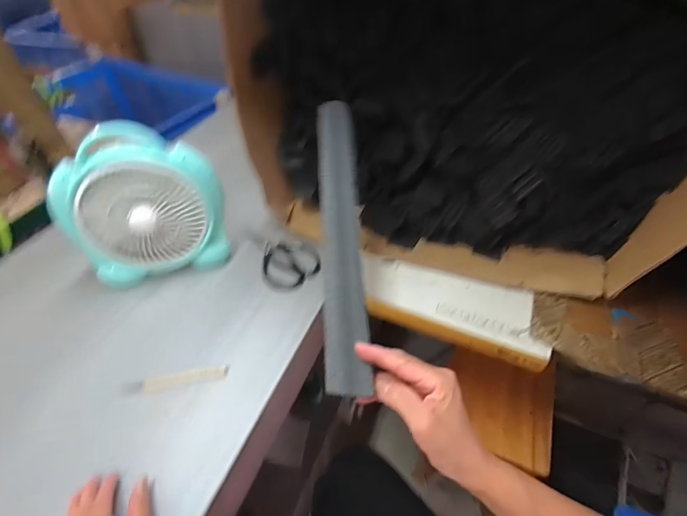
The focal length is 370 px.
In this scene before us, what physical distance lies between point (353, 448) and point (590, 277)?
473mm

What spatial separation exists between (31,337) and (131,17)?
2239mm

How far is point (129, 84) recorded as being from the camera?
1.97 meters

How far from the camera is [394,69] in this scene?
0.58m

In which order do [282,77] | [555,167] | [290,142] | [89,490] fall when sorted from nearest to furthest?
[89,490] < [555,167] < [282,77] < [290,142]

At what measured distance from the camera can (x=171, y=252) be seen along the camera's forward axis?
2.091 ft

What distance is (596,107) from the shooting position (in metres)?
0.49

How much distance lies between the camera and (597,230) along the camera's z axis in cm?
59.8

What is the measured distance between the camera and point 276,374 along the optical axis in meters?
0.54

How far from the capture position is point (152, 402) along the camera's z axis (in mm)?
506

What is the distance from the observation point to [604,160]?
52.5cm

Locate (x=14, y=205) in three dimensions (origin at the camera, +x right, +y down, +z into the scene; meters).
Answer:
(-0.692, -0.111, 0.780)

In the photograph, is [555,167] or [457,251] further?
[457,251]

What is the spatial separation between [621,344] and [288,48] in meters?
0.67

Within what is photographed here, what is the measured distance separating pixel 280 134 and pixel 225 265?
0.849 ft

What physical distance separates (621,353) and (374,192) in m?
0.47

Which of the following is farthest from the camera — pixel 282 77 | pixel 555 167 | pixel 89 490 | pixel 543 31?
pixel 282 77

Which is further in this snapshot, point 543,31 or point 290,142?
point 290,142

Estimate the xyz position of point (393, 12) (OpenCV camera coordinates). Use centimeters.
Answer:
(7.3, -35.9, 54.2)

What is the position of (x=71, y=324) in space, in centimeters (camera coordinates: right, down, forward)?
(-43.2, 10.6, 58.8)

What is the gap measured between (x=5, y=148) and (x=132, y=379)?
2.101 ft

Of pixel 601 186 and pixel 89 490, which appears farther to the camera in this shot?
pixel 601 186

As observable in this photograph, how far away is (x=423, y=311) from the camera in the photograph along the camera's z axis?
60.4 centimetres
